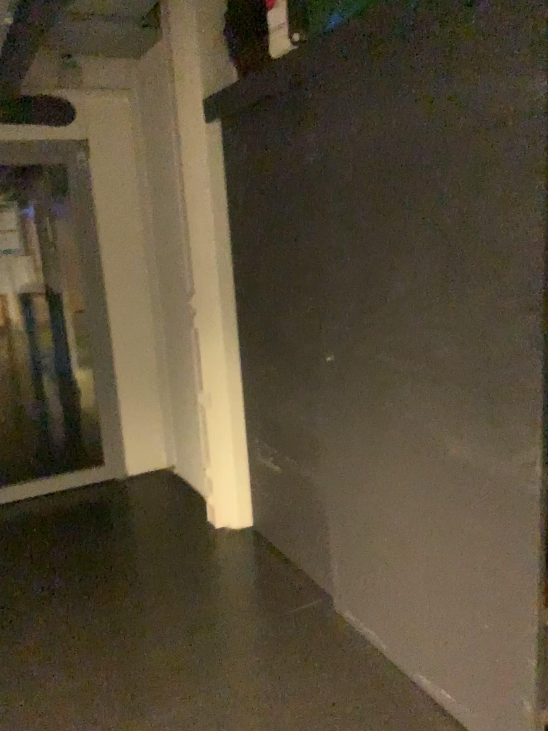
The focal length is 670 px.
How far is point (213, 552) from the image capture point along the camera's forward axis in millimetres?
3247

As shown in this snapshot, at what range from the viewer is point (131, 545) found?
3355mm

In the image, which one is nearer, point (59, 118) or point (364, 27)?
point (364, 27)

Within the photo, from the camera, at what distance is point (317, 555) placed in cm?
287

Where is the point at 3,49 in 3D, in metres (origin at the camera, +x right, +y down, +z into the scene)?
(-0.90, -1.05, 2.22)

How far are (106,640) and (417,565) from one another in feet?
4.11

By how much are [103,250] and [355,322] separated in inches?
90.2

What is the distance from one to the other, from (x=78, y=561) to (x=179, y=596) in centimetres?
64

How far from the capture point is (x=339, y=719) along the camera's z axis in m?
2.12

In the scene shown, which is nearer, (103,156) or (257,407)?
(257,407)

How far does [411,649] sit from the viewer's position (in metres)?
2.26

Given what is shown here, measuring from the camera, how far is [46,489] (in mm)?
4158

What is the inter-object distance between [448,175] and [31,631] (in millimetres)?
2297

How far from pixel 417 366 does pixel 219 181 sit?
1.64m

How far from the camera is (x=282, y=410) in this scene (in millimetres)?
2987

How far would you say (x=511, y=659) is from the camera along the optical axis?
71.1 inches

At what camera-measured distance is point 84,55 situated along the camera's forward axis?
3.60 m

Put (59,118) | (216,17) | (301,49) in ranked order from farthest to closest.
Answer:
(59,118)
(216,17)
(301,49)

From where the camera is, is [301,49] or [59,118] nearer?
[301,49]

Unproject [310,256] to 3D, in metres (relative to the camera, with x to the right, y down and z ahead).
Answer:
(0.14, -0.41, 2.52)

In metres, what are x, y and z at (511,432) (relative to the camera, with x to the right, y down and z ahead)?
(0.59, 0.17, 1.69)

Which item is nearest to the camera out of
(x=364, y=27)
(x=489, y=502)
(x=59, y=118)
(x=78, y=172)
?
(x=489, y=502)

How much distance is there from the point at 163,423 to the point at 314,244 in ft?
7.31
